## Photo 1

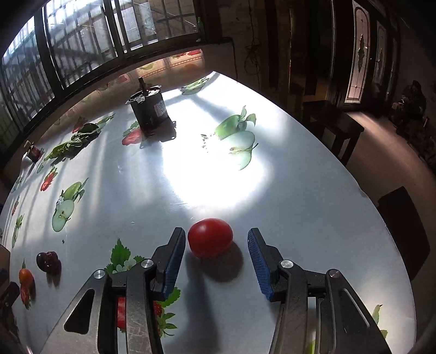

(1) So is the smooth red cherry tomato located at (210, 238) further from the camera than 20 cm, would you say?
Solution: no
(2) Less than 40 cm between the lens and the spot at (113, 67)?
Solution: no
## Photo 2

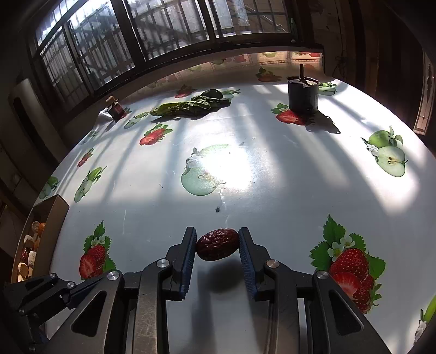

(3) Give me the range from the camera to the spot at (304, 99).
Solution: 22.3 cm
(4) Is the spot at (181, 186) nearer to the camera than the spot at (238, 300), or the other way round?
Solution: the spot at (238, 300)
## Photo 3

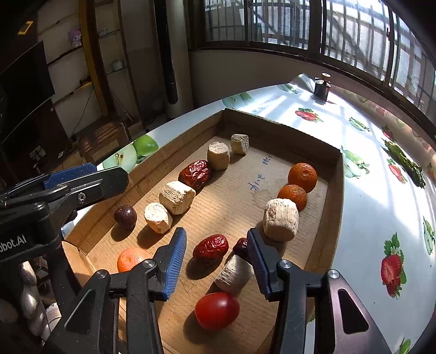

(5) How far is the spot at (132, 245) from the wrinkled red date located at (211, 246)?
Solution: 8.4 cm
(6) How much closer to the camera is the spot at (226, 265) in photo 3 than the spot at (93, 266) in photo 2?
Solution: 3.5 cm
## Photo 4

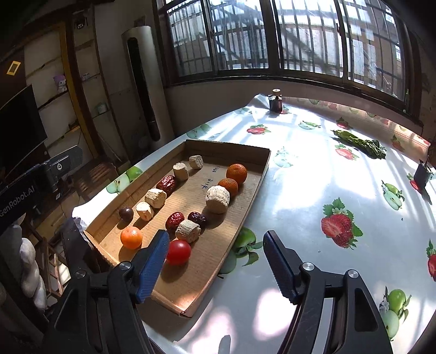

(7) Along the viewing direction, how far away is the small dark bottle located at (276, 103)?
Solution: 59.2 cm
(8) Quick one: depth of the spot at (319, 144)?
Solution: 37.1 cm
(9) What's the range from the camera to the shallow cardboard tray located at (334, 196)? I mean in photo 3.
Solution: 15.3 cm
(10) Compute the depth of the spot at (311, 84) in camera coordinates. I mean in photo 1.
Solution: 88.1 cm
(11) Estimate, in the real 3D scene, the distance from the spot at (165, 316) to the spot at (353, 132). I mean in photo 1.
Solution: 104.8 cm
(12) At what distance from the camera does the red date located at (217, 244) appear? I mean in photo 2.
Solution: 10.8 cm
